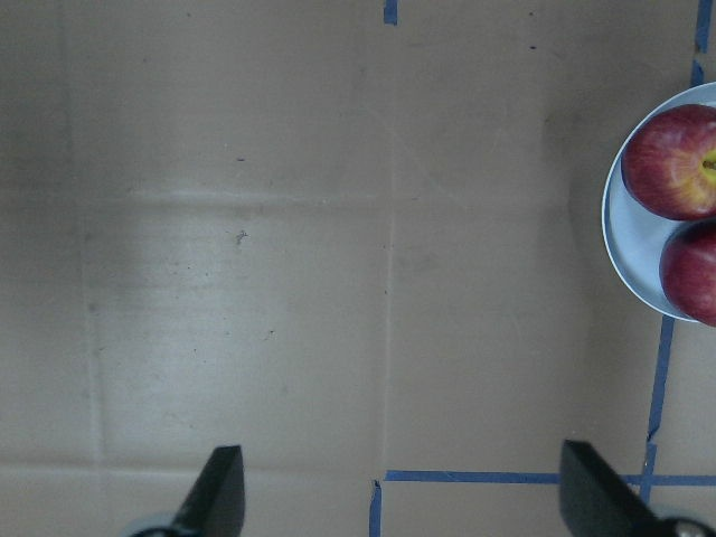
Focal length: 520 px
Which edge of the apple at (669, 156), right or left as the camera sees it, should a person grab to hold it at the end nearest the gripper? left
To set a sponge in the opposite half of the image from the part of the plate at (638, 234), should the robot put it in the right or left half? left
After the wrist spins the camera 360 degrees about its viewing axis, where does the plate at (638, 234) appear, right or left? right
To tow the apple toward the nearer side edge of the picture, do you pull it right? yes
